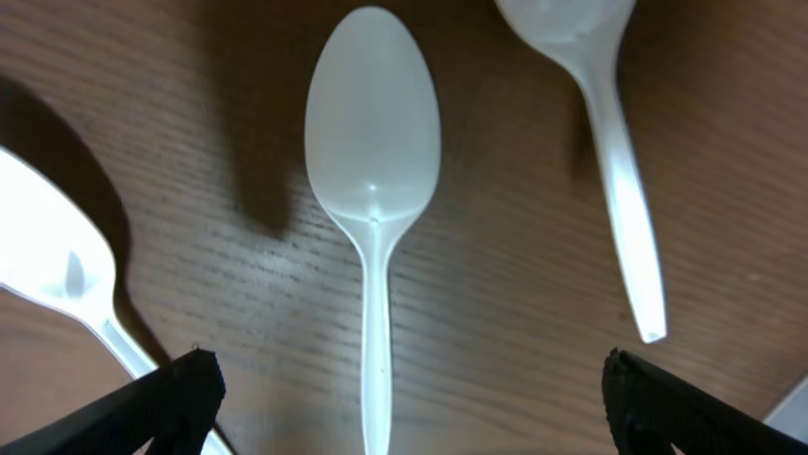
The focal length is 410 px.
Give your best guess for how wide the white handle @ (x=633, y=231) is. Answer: around 1.1 cm
